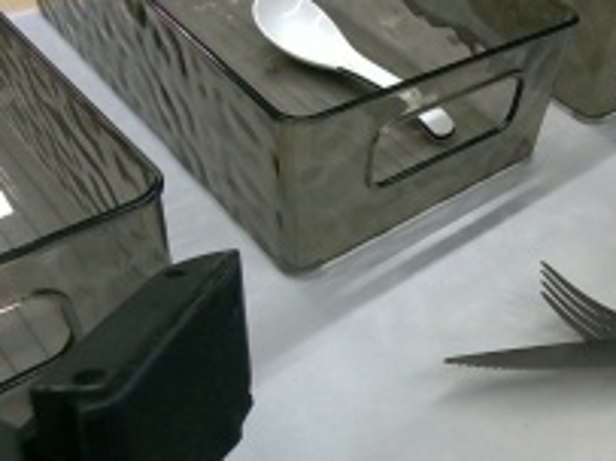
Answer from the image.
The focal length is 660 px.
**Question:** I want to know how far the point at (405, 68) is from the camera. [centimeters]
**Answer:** 37 centimeters.

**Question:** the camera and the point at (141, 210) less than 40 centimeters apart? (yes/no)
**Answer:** Yes.

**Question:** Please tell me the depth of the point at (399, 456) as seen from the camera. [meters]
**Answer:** 0.21 meters.

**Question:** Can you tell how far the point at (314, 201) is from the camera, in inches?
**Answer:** 10 inches.

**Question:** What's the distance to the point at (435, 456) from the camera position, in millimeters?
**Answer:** 210 millimeters.

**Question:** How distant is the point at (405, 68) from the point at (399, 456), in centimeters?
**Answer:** 23 centimeters.

